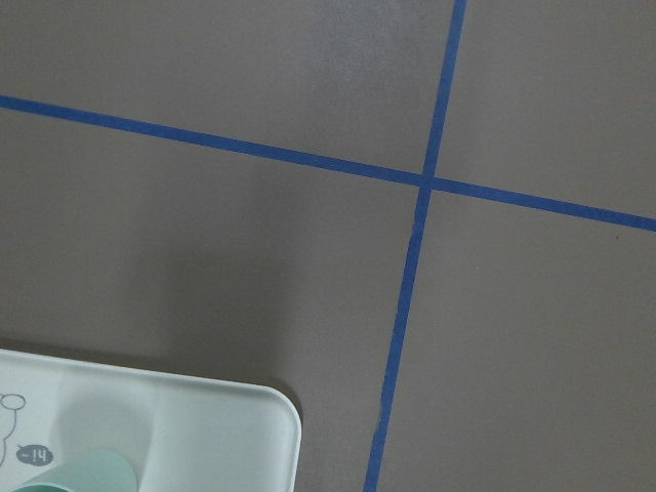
In this image, the depth of the surface at (226, 362) is roughly 38 cm.
From the viewpoint of this photo, the surface at (524, 356) is 39 cm away.
The distance between the lens and the surface at (318, 49) is 39 cm.
The distance between the lens and the surface at (135, 153) is 39 cm.
The estimated distance from the surface at (524, 356) to the surface at (400, 417) is 11 cm.
From the viewpoint of this photo, the surface at (296, 465) is 37 cm away.
